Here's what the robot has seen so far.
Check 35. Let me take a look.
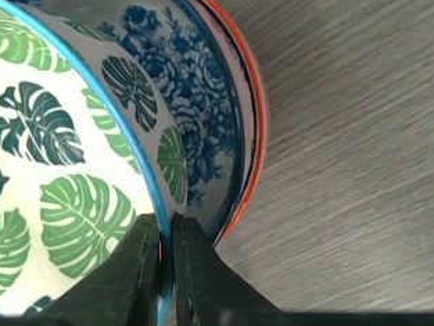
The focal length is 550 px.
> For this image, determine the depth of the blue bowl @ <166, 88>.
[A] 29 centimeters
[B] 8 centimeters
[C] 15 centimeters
C
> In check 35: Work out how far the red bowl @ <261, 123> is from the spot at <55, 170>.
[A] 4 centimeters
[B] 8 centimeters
B
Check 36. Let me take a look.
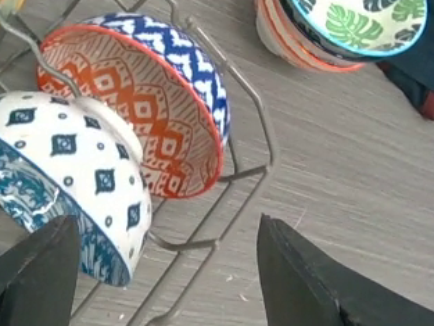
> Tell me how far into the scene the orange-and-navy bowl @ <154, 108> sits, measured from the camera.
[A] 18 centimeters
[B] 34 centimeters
B
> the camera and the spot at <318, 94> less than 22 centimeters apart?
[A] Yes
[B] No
B
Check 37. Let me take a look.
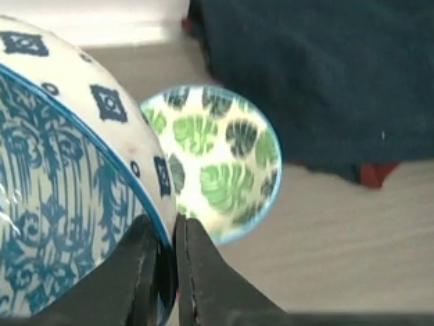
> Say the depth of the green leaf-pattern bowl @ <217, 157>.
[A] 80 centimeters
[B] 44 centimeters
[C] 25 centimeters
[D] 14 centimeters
B
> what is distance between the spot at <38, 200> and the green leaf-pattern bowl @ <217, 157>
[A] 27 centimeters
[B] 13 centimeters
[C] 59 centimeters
A
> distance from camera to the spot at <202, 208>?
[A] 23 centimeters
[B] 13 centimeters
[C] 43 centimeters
C
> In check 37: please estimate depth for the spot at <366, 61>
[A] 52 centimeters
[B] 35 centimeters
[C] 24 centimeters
A
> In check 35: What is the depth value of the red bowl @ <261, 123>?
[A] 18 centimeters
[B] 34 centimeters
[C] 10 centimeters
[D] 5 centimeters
A
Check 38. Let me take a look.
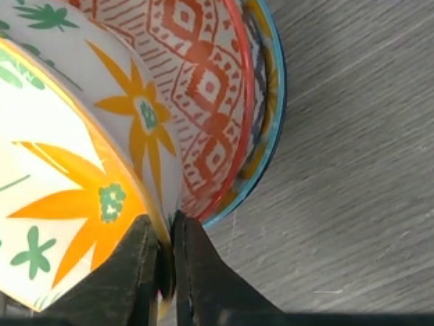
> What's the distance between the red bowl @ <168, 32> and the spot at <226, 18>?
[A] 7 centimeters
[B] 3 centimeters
B
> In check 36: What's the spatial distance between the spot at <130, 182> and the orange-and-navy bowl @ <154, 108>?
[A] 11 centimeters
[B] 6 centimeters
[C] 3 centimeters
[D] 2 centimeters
A
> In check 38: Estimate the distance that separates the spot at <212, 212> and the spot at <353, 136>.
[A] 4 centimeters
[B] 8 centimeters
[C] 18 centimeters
B
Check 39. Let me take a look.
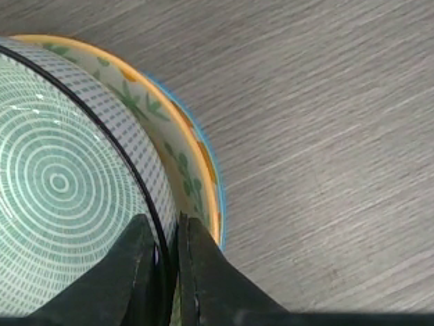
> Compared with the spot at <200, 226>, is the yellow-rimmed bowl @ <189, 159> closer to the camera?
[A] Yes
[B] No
B
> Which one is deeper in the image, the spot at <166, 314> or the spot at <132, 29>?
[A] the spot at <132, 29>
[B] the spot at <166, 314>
A
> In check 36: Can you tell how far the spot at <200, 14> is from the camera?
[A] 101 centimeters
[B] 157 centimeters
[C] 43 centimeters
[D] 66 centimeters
C
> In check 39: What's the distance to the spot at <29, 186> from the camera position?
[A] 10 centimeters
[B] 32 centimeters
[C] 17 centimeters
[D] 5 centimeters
C
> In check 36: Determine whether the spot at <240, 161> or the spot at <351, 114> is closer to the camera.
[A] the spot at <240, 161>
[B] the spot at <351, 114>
A
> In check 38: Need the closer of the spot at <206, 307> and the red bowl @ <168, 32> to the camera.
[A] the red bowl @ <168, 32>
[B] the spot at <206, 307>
B
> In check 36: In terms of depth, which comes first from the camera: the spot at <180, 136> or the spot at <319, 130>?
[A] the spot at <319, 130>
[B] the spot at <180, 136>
B
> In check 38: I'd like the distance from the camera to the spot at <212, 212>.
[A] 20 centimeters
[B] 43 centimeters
A
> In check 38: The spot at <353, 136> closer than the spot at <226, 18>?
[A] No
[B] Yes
A
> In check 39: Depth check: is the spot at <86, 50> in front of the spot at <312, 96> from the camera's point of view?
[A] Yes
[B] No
A
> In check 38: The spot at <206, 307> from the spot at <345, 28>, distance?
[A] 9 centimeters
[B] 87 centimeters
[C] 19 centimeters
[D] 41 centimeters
C
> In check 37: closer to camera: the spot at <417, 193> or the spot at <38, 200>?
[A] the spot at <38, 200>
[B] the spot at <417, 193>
A
